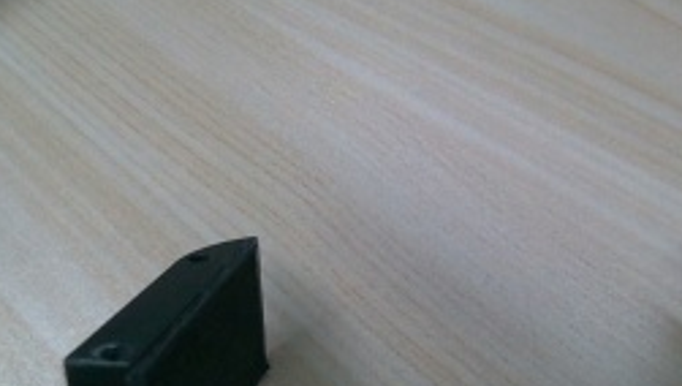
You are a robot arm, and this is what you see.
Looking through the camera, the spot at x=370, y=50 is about 142 millimetres away.
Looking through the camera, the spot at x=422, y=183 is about 121 millimetres away.
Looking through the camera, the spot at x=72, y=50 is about 154 millimetres away.
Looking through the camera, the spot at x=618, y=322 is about 99 millimetres away.
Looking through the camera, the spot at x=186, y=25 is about 155 millimetres away.
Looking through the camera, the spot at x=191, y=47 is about 150 millimetres away.
